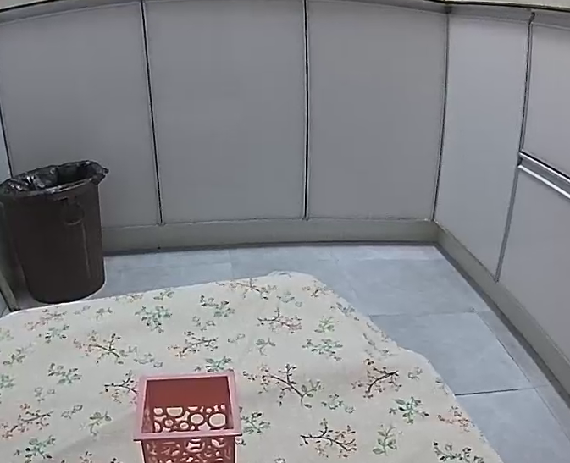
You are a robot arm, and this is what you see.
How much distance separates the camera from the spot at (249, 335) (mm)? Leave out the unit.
623
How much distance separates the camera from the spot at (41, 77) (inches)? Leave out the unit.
48
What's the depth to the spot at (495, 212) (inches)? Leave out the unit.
48
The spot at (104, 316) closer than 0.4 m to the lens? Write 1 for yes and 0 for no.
0
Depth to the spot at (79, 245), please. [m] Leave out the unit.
1.17
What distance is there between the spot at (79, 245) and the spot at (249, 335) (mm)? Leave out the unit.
711
